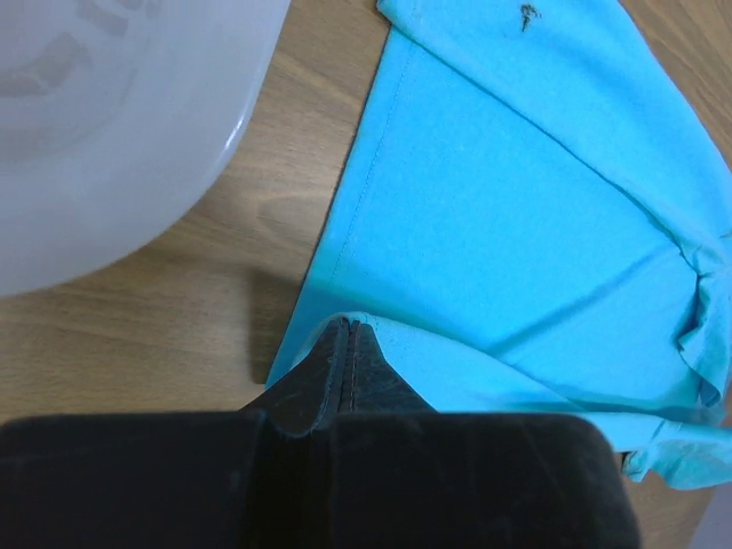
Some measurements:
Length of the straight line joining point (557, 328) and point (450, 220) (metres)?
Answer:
About 0.137m, straight-line.
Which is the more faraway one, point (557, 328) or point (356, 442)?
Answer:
I think point (557, 328).
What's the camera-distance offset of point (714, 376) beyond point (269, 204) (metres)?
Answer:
0.285m more distance.
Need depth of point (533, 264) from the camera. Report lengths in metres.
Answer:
Close to 0.276m.
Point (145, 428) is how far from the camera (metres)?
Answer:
Depth: 0.034m.
